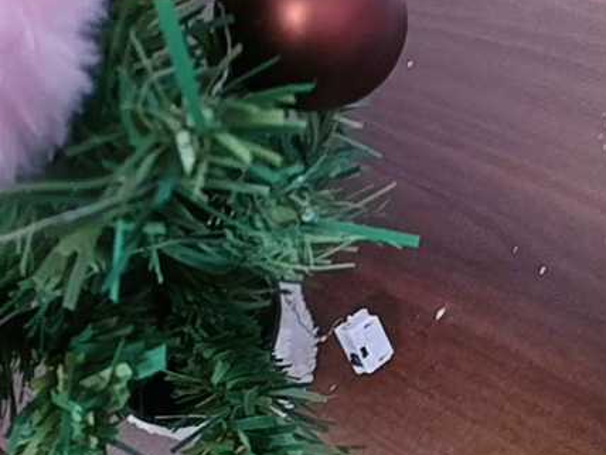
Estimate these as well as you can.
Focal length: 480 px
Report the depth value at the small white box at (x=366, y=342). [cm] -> ~23.7 cm
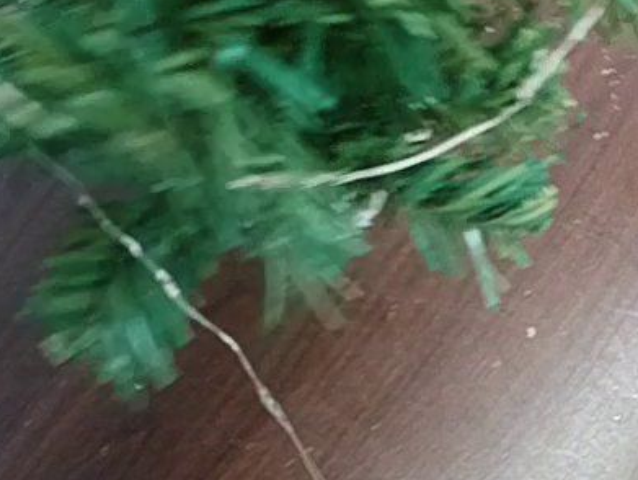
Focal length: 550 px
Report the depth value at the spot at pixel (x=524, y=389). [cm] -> ~24.3 cm
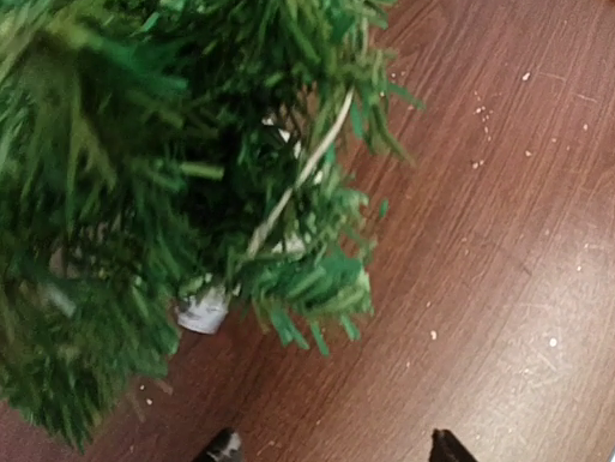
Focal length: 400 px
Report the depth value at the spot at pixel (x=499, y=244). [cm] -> ~24.4 cm
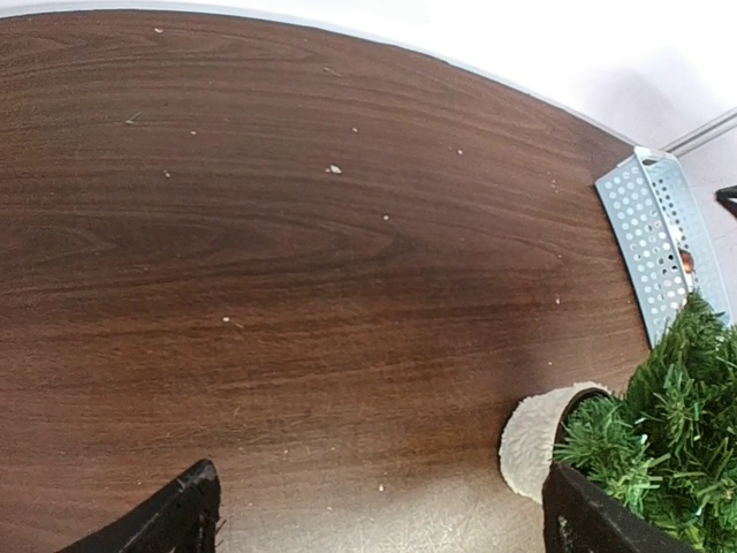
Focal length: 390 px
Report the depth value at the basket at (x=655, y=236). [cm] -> ~40.0 cm
